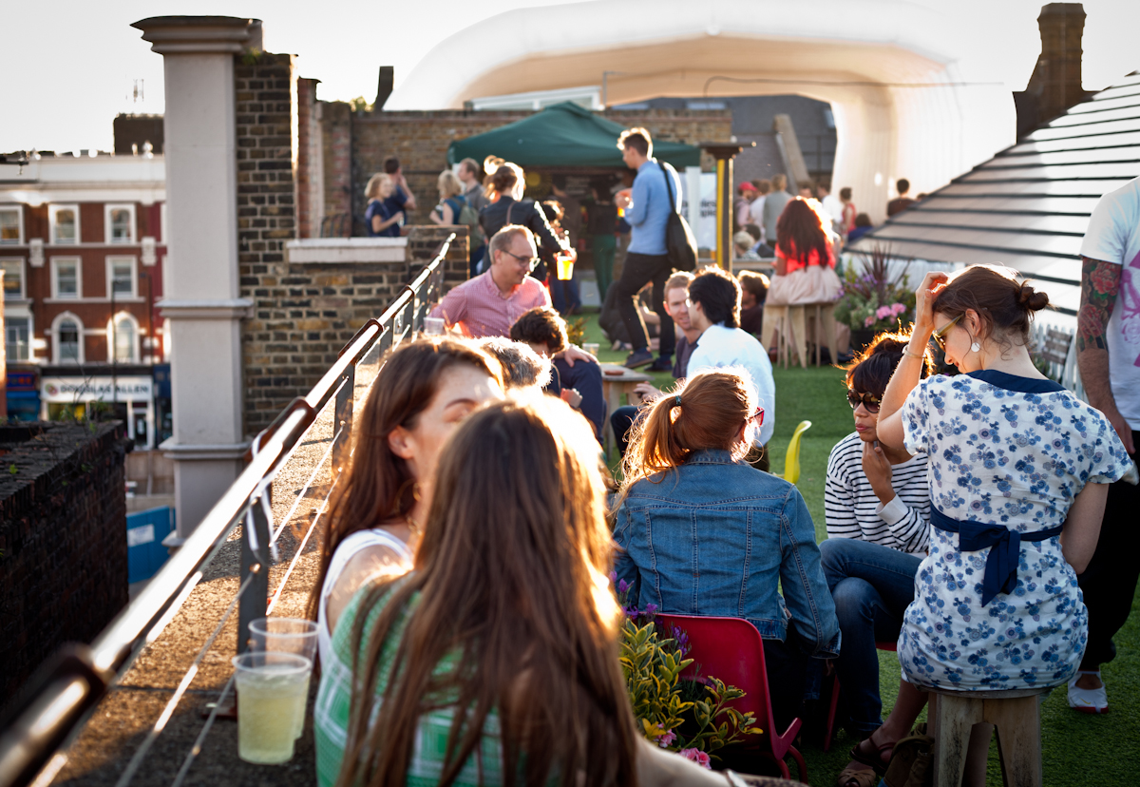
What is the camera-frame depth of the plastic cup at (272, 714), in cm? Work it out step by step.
Edges: (271, 651), (271, 764)
Actual size across the line of sight ≈ 20.4 cm
Size in pixels = 764 - 651 = 113 px
Focal length ≈ 1050 px
Distance from the camera = focal length * actual size / size in pixels = 1050 * 20.4 / 113 = 189.6 cm
